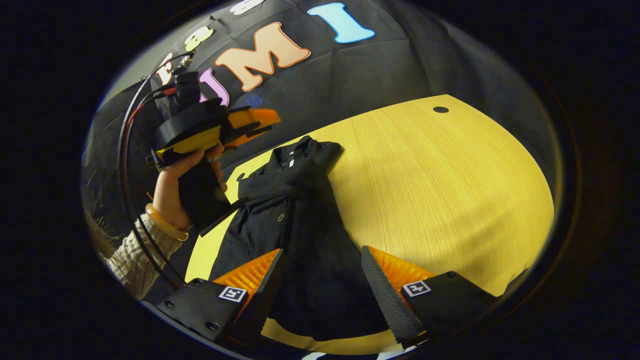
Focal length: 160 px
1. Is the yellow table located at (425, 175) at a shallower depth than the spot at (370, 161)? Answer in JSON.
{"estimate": true}
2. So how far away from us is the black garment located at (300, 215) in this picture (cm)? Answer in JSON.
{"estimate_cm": 32.2}
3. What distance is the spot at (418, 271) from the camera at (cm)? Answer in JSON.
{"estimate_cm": 8.6}
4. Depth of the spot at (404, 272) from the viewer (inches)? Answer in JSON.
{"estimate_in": 3.5}
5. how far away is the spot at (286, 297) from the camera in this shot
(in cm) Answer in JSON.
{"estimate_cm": 20.6}
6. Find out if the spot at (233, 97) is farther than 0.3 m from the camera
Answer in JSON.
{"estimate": true}
